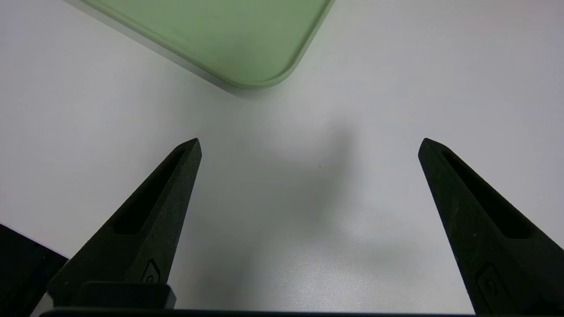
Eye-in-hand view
Q1. Give me the depth of pixel <342, 183>. Use cm.
A1. 19.8 cm.

Q2. Give me the depth of pixel <285, 207>. Use cm.
A2. 19.1 cm.

Q3. Give me the depth of pixel <376, 163>. Use cm.
A3. 20.4 cm.

Q4. Give me the depth of pixel <150, 186>. Use cm.
A4. 8.8 cm.

Q5. Give me the depth of pixel <469, 273>. Use cm.
A5. 8.1 cm.

Q6. Give me the depth of pixel <345, 13>. Use cm.
A6. 22.2 cm.

